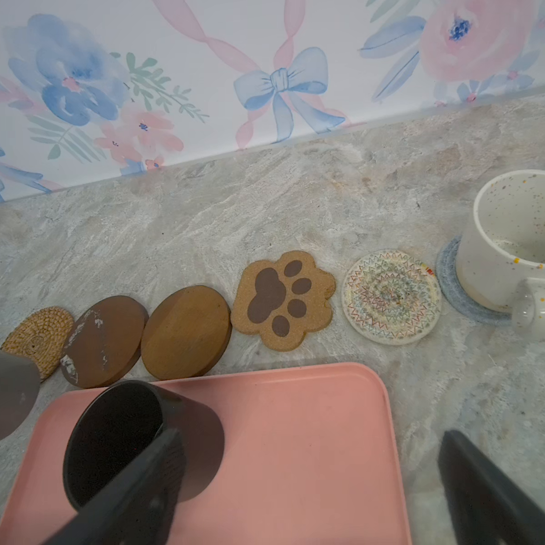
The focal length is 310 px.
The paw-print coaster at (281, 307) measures 119 millimetres across.
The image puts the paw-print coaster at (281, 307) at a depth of 349 millimetres.
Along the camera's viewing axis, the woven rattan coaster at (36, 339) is 401 millimetres out.
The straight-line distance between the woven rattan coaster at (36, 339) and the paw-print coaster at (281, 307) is 333 millimetres.
